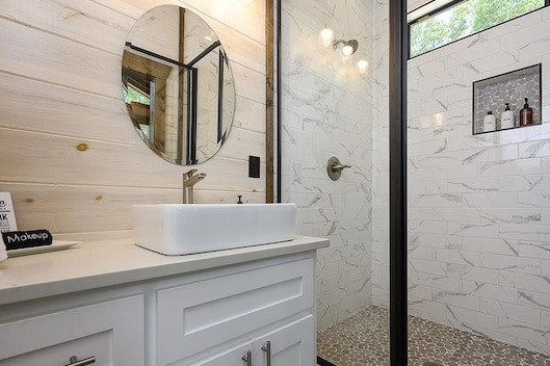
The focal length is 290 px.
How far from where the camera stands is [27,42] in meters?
0.97

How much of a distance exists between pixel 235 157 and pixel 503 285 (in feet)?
6.25

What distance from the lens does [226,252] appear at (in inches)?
32.3

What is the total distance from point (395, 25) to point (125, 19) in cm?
108

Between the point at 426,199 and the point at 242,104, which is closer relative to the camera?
the point at 242,104

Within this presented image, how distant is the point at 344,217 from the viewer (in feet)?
6.46

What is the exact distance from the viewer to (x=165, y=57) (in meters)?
1.28

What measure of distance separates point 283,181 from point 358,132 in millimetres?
757

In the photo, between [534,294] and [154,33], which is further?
[534,294]

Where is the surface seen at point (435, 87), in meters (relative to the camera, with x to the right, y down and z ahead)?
(1.21, -0.71, 2.13)

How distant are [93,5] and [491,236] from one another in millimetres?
2451

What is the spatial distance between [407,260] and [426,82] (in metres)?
1.60

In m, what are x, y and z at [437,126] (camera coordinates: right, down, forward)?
(1.22, -0.42, 2.10)

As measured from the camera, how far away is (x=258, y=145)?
1588mm

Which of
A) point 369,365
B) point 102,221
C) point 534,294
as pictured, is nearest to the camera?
point 102,221

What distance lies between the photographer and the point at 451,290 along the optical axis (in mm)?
1985

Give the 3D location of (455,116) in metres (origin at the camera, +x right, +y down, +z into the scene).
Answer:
(1.31, -0.47, 2.02)

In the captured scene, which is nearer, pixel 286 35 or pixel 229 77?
pixel 229 77

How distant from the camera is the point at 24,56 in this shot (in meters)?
0.96

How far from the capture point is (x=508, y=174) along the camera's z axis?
1784mm

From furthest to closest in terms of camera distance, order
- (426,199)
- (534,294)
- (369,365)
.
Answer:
(426,199)
(534,294)
(369,365)

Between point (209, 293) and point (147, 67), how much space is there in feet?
3.09

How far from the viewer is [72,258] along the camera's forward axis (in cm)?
75
